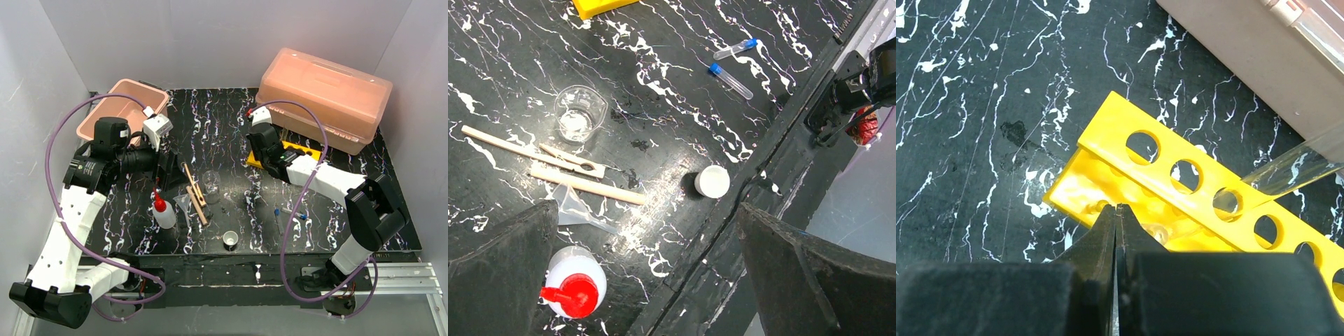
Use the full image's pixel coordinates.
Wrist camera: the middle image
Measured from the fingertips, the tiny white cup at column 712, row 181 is 0.280 m away.
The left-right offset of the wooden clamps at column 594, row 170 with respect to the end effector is 0.071 m left.
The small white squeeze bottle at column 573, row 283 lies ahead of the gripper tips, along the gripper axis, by 0.008 m.
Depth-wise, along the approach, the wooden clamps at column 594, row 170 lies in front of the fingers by 0.172 m.
